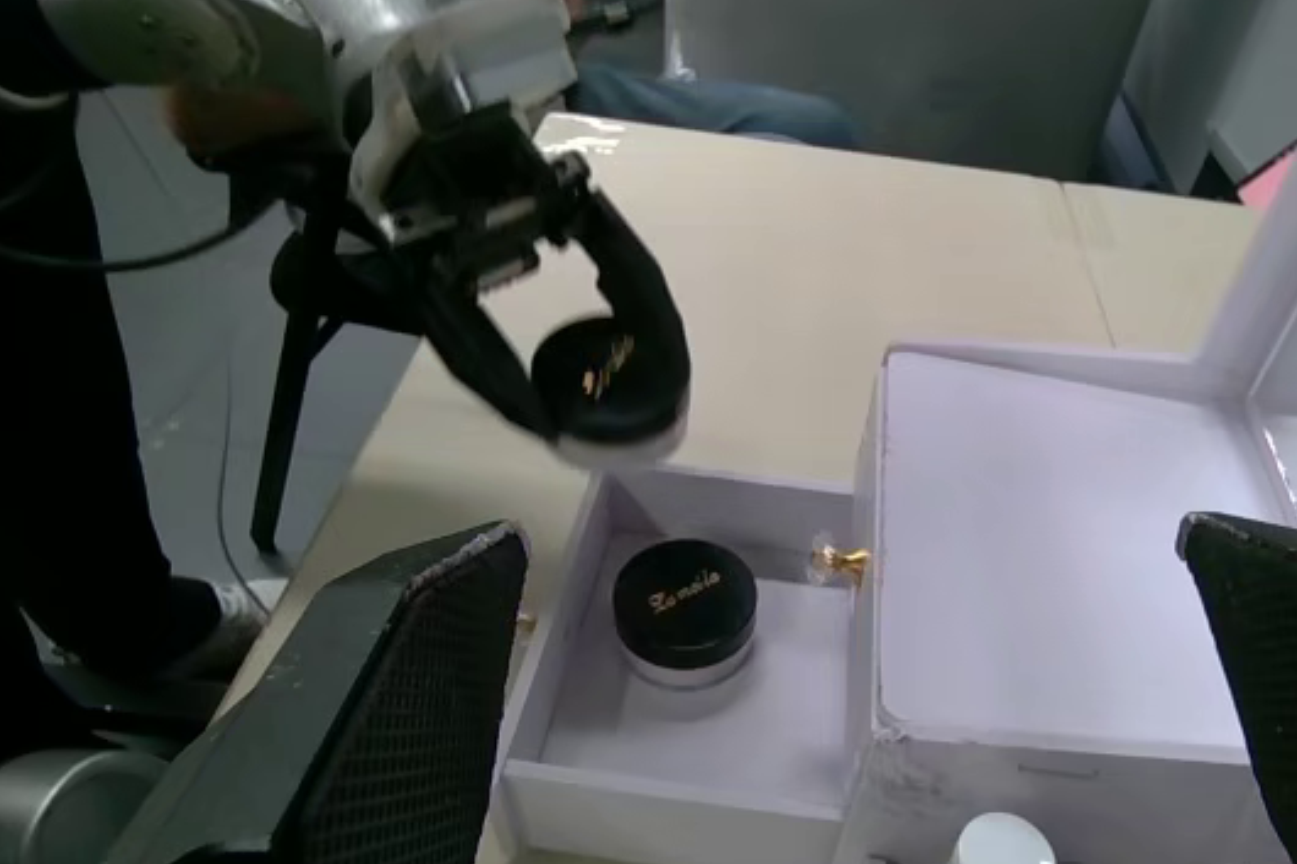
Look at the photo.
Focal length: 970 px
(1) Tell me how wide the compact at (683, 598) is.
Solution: About 50 millimetres across.
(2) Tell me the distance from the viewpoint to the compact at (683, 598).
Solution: Its depth is about 350 millimetres.
